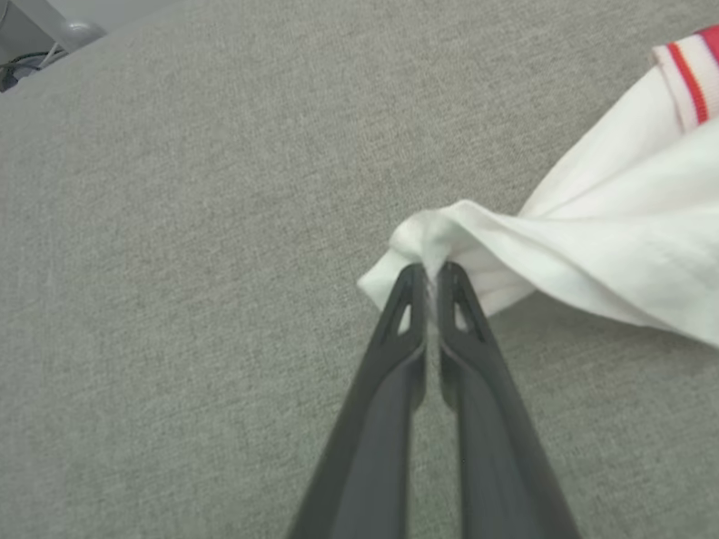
Operator: Point (270,162) — depth?
(A) 105 mm (B) 179 mm
Robot: B
Operator: Point (239,58) — depth?
(A) 209 mm (B) 129 mm (C) 340 mm
Robot: A
Operator: Point (675,255) — depth?
(A) 89 mm (B) 47 mm
Robot: A
Operator: Point (223,266) — depth?
(A) 170 mm (B) 91 mm
Robot: A
Operator: Point (87,271) — depth?
(A) 191 mm (B) 285 mm (C) 128 mm (D) 424 mm
Robot: A
Operator: Point (674,168) — depth?
(A) 93 mm (B) 47 mm (C) 182 mm (D) 24 mm
Robot: A
